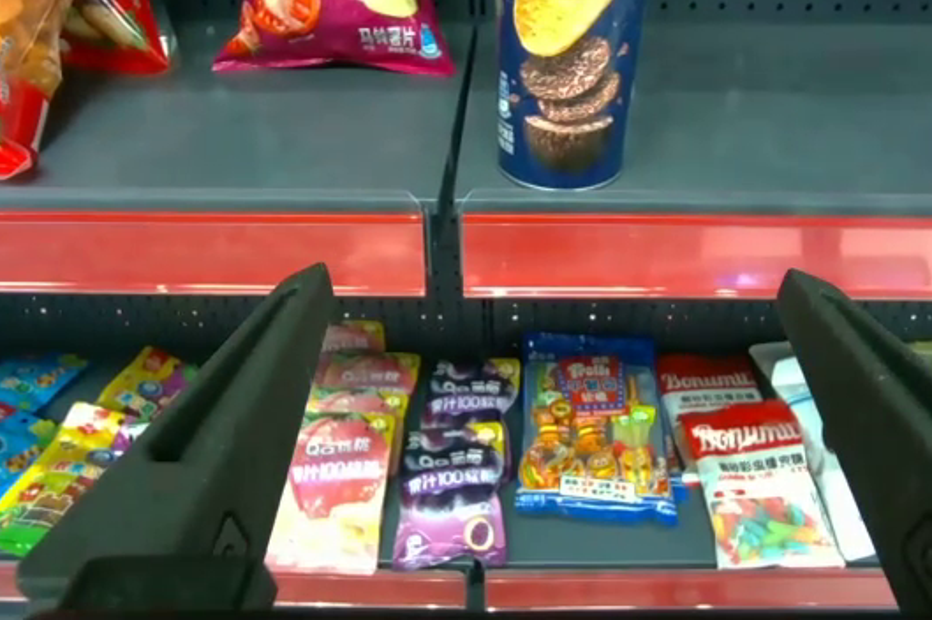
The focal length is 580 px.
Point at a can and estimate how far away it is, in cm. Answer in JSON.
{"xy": [569, 32], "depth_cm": 22.6}
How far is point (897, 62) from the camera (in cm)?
42.7
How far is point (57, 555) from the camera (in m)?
0.06
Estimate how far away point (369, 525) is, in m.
0.56
